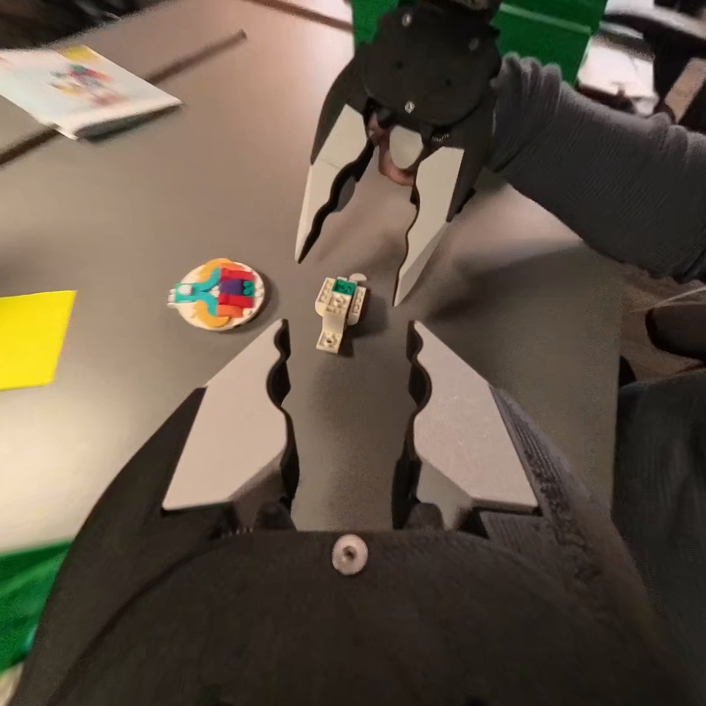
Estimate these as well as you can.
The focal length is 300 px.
(1) Checking: how far is the spot at pixel 664,220 from my camera right now in cm?
Solution: 24.3 centimetres.
(2) What's the range from the camera to the spot at pixel 654,403 in cm?
Solution: 22.8 centimetres.
(3) how far away is the spot at pixel 26,192 from the camera in this shot
Report lengths in cm.
Solution: 27.2 centimetres.
(4) Estimate the camera's range to the spot at pixel 551,498. Report lengths in cm.
Solution: 6.3 centimetres.
(5) please estimate depth for the spot at pixel 83,317
Report lengths in cm.
Solution: 22.0 centimetres.
(6) Find the distance between the spot at pixel 149,410 and the camera. Report lengths in cm.
Solution: 19.3 centimetres.
(7) Estimate the distance between the camera and the spot at pixel 223,339. Report lengths in cm.
Solution: 22.1 centimetres.
